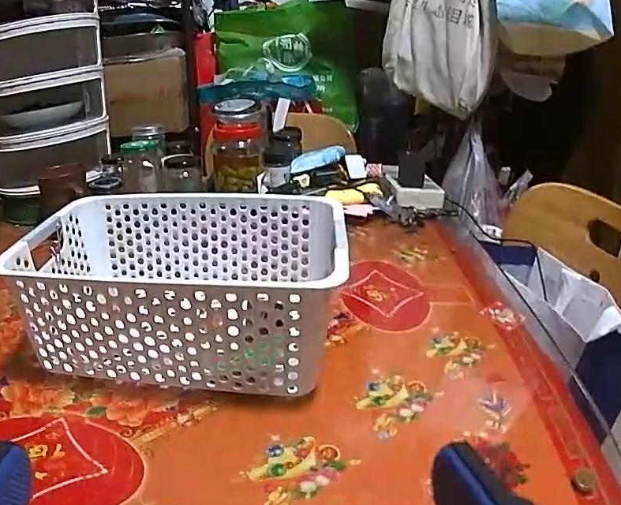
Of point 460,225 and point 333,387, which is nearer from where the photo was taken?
point 333,387

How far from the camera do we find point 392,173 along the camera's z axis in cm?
98.4

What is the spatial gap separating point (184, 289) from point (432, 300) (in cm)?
34.5

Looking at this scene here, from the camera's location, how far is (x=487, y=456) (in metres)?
0.353

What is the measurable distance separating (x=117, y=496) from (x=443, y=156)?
102.1 centimetres

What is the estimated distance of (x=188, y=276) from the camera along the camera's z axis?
557 mm

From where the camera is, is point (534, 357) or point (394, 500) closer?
point (394, 500)

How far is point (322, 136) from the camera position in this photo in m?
1.256

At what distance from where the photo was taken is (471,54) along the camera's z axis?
886mm

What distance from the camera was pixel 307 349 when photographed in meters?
0.372

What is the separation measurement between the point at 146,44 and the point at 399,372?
101.7 cm

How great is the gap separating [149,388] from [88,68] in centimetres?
62.2

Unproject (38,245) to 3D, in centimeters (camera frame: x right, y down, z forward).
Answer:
(-27.2, -1.2, 43.4)

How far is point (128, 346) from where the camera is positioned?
14.63 inches

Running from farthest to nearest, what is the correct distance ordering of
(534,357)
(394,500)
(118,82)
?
1. (118,82)
2. (534,357)
3. (394,500)

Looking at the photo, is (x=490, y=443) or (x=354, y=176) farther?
(x=354, y=176)

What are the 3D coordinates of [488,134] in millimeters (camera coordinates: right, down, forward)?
(415, -275, 1045)

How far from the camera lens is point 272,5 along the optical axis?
1197mm

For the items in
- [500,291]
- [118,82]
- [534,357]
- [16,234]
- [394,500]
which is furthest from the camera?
[118,82]

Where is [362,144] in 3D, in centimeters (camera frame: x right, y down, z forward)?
(15.3, -31.0, 136.2)

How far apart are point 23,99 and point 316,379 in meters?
0.718

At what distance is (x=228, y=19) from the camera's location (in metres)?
1.249

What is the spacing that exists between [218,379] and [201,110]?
103.8 cm
